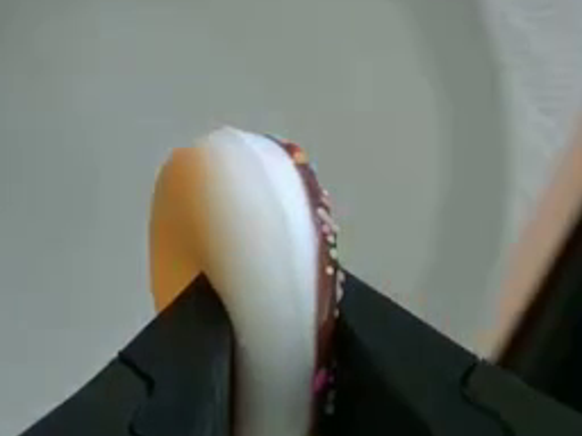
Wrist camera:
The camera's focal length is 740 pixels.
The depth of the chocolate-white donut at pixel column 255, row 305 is 85 millimetres.
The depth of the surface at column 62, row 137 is 139 millimetres.
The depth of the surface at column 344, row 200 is 194 millimetres.
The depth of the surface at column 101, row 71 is 141 millimetres.
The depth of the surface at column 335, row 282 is 93 millimetres.
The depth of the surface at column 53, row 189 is 141 millimetres.
